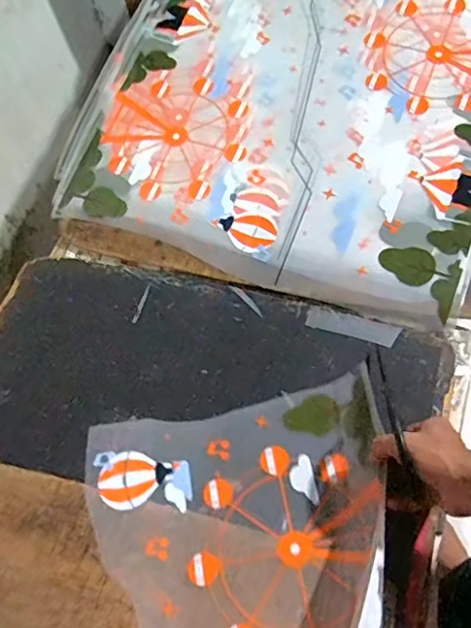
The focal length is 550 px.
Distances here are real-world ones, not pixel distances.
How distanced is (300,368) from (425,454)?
0.211 metres

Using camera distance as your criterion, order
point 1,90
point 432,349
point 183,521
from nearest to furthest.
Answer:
point 183,521, point 432,349, point 1,90

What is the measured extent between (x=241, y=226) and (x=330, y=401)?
0.276m

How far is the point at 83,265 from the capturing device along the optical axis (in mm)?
805

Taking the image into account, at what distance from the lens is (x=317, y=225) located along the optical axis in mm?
749

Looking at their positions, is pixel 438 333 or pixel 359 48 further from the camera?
pixel 359 48

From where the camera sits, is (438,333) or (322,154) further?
(322,154)

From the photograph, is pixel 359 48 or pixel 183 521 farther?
pixel 359 48

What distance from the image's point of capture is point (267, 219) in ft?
2.516

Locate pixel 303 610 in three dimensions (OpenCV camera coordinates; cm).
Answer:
(7.0, 30.0, 55.8)

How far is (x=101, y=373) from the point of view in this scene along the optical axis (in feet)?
2.370

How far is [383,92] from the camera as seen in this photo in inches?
31.80

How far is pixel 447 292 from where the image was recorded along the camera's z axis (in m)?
0.694

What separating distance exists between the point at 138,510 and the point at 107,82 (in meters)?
0.661

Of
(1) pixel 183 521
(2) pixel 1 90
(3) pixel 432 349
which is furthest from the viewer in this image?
(2) pixel 1 90

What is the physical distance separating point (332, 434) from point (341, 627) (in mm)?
195

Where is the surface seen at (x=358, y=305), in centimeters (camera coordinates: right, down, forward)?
(16.0, -1.1, 70.8)

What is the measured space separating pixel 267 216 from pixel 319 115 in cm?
18.4

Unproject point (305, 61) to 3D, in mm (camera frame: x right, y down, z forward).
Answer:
(109, -392, 852)

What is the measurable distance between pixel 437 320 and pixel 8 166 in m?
0.986

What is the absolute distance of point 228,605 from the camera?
0.568 m

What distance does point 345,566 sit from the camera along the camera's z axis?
22.39 inches

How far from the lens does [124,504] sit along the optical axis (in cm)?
62.8
